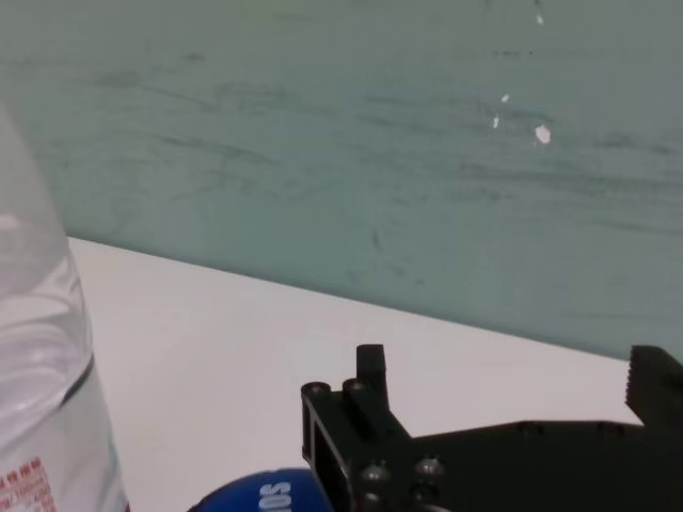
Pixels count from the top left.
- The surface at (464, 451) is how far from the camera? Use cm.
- 11.5 cm.
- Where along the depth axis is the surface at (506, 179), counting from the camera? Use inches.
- 14.4 in.
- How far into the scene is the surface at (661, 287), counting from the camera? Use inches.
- 13.5 in.
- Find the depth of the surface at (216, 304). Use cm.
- 45.7 cm.
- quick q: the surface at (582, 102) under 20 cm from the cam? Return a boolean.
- False
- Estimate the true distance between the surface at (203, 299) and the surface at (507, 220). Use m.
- 0.224 m.
